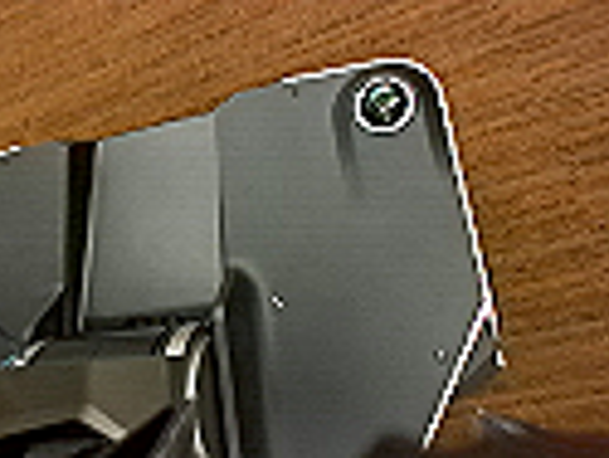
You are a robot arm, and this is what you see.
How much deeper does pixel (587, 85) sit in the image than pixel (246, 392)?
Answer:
Approximately 24.0 cm.
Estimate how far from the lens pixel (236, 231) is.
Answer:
Approximately 42.7 cm.
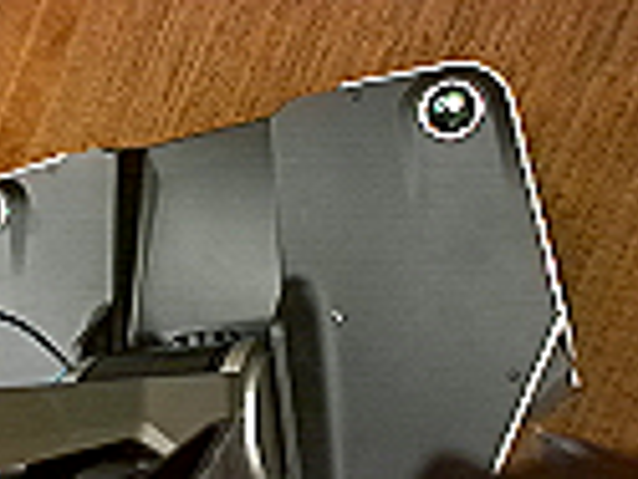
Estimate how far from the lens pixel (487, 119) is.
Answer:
Approximately 39.5 cm.
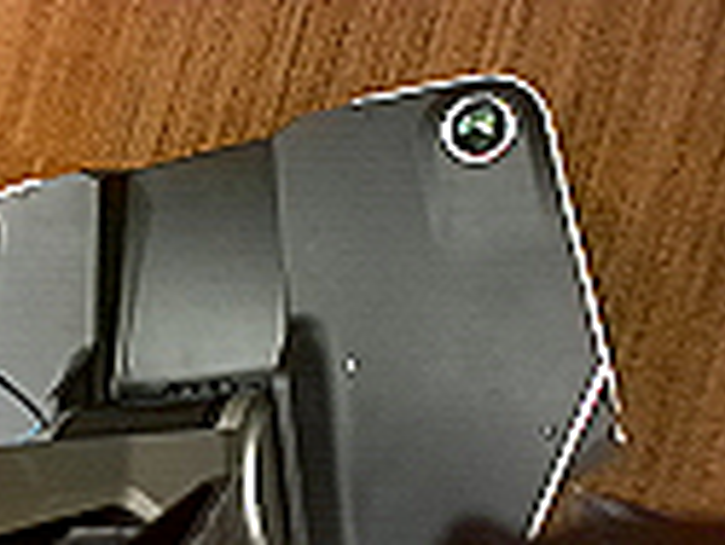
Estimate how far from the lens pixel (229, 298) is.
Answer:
Approximately 47.8 cm.
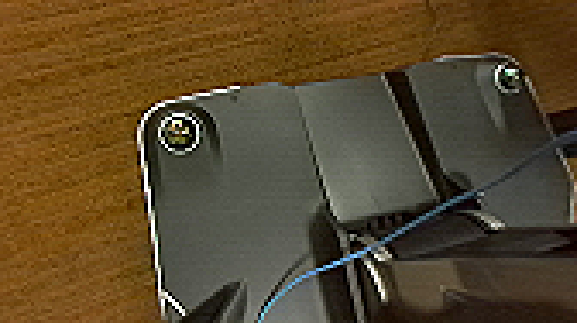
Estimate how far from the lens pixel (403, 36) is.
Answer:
Approximately 78.0 cm.
